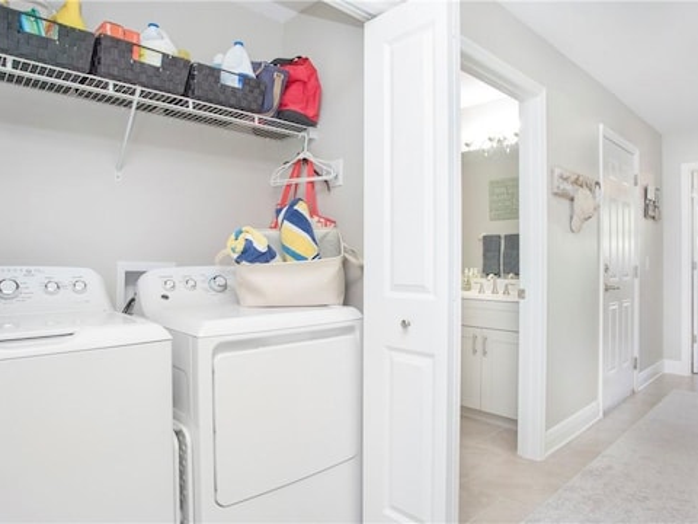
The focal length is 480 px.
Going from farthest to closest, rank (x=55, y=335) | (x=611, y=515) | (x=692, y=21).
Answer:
(x=692, y=21) > (x=611, y=515) > (x=55, y=335)

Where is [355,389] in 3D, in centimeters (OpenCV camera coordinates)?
(2, 46, 173)

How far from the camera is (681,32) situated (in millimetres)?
2572

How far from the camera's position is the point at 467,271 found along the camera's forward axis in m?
3.46

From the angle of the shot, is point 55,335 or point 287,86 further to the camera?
point 287,86

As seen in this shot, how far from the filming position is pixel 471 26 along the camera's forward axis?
214 cm

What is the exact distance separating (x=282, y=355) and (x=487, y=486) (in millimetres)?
1371

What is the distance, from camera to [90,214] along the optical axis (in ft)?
6.06

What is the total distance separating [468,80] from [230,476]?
2929 millimetres

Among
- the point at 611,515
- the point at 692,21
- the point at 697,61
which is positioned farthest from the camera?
the point at 697,61

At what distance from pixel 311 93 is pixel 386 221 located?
747 millimetres

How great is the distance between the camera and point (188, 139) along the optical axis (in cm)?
211

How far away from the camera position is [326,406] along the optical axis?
1634 mm

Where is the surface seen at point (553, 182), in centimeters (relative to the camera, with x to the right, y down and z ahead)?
(114, -44, 266)

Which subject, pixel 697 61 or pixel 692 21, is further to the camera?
pixel 697 61

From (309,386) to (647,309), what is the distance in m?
3.76

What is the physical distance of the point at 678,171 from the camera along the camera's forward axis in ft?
14.8

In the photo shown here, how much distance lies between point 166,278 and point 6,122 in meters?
0.77

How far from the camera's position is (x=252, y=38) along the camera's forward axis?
2.29 m

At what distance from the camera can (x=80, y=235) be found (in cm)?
182

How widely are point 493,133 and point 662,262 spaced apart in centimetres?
233

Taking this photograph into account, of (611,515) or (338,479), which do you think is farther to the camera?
(611,515)

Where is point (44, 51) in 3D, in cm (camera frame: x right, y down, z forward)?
(-90, -62, 142)
